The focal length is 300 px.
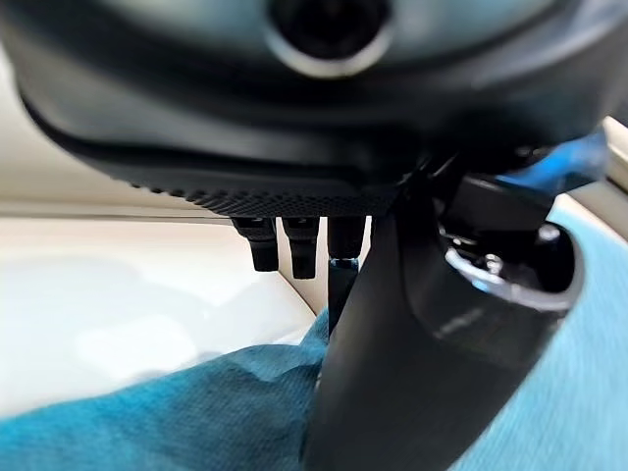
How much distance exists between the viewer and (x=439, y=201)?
0.204ft

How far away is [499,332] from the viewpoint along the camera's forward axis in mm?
54

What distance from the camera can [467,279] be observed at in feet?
0.17

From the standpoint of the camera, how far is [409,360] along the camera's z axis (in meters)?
0.06

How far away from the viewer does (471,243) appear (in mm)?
64

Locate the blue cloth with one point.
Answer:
[197, 412]

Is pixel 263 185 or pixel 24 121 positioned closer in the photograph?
pixel 263 185

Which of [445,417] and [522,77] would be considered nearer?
[522,77]

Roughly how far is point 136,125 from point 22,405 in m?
0.16

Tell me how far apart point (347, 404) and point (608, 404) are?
133 millimetres

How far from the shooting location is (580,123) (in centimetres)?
5.3

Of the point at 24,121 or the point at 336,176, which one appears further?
the point at 24,121

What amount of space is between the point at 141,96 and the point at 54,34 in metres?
0.01

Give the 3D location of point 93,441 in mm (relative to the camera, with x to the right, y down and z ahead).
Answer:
(-90, 75, 113)

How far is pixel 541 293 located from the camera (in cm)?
5.3

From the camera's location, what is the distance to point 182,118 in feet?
0.17

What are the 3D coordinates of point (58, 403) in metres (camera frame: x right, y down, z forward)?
(-0.117, 0.068, 0.128)

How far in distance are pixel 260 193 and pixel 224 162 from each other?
1.3 centimetres
